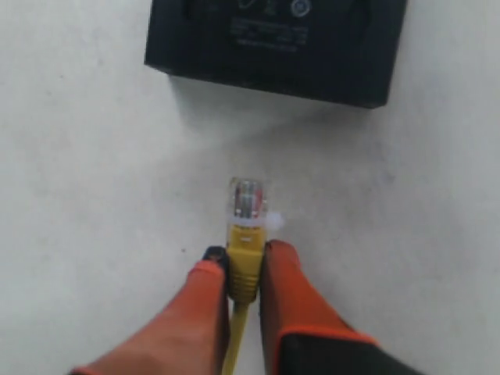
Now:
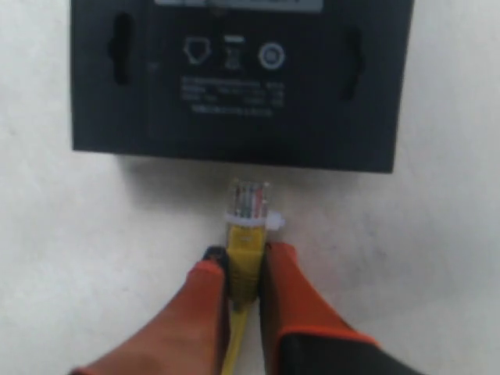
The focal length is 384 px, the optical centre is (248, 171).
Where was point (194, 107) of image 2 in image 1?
[238, 40]
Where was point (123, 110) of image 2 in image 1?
[185, 39]
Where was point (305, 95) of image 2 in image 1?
[322, 38]
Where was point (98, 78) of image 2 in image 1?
[170, 14]
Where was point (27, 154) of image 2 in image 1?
[102, 83]
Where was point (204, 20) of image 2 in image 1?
out of view
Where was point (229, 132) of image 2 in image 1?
[262, 62]
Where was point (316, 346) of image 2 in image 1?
on the gripper
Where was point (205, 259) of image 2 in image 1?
on the gripper
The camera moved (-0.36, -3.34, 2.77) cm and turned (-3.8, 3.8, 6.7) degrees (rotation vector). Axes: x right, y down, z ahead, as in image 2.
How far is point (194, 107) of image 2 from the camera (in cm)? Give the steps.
In image 1: (238, 40)
Lens distortion: small
Without the rotation = (238, 40) rotated by (3.8, -3.8, -6.7) degrees = (195, 14)
Disparity in y = 14 - 107 = -93 px
Pixels from centre = 14 - 171 = -157 px
Depth = (focal length * move down - pixels from centre * move ahead) / disparity = (384 * (-3.34) - (-157) * 2.77) / (-93) = (-1282.56 - (-434.89)) / (-93) = -847.67 / (-93) = 9.1 cm
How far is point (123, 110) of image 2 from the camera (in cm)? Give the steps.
In image 1: (185, 39)
Lens distortion: small
Without the rotation = (185, 39) rotated by (3.8, -3.8, -6.7) degrees = (139, 18)
Disparity in y = 18 - 110 = -92 px
Pixels from centre = 18 - 171 = -153 px
Depth = (focal length * move down - pixels from centre * move ahead) / disparity = (384 * (-3.34) - (-153) * 2.77) / (-92) = (-1282.56 - (-423.81)) / (-92) = -858.75 / (-92) = 9.3 cm
